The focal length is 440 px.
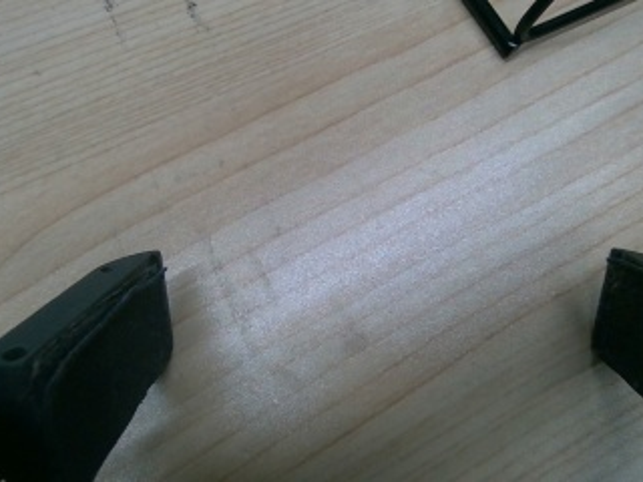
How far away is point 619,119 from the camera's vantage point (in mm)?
110

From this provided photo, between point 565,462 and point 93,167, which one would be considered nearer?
point 565,462

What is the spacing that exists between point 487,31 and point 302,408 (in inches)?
4.28

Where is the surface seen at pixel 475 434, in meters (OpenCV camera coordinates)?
(0.033, 0.041, 0.092)

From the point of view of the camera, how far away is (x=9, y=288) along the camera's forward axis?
0.106 meters

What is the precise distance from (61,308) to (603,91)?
132 mm

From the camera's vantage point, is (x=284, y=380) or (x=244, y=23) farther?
(x=244, y=23)

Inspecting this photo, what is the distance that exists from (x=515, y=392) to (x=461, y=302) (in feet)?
0.073

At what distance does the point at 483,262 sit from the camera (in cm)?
10.2

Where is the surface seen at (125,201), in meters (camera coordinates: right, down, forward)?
(-0.049, -0.010, 0.111)

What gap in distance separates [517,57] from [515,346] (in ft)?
0.253

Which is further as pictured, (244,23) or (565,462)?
(244,23)

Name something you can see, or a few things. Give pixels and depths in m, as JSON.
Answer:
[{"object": "rack", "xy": [531, 25], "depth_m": 0.110}]

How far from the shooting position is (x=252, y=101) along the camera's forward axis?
0.382 feet

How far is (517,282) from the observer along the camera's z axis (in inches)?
3.93

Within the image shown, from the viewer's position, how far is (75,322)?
6.3cm

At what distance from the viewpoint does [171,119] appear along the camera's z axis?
0.116m

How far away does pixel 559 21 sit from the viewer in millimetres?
116
